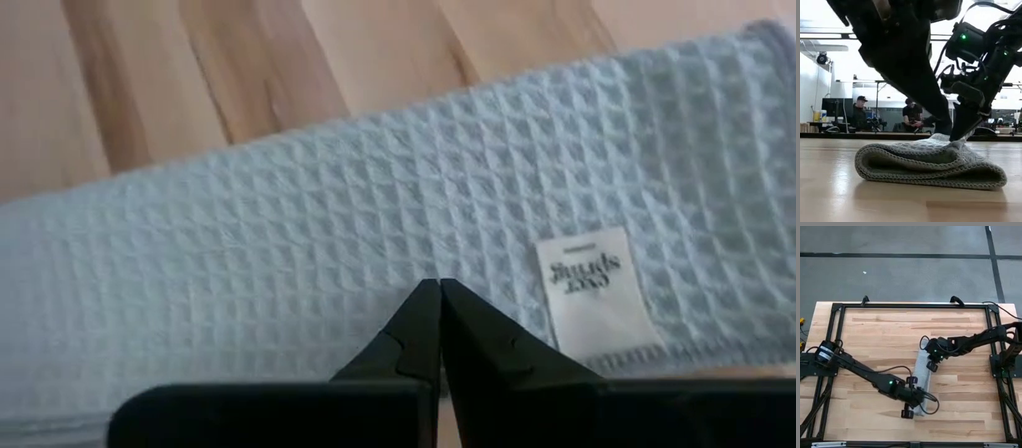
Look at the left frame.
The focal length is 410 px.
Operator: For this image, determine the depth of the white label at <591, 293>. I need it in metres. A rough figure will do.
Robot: 0.11 metres, roughly.
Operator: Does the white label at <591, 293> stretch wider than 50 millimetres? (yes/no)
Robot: no
